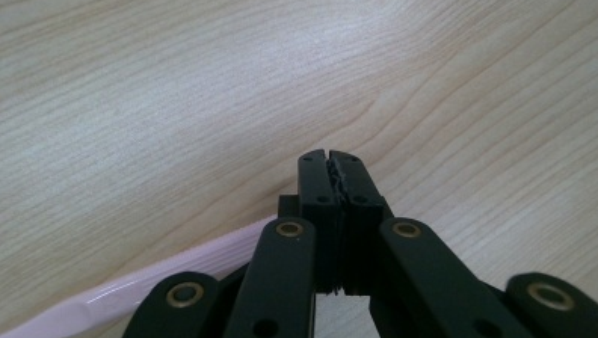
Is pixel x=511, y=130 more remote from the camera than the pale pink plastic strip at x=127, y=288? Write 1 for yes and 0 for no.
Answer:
1
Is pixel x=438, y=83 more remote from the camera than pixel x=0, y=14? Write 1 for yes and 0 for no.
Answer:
1
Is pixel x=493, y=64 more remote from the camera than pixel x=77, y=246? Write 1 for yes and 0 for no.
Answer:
1
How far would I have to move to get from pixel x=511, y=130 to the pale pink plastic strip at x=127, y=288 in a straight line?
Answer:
168 millimeters
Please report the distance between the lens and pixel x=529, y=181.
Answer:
146 millimeters
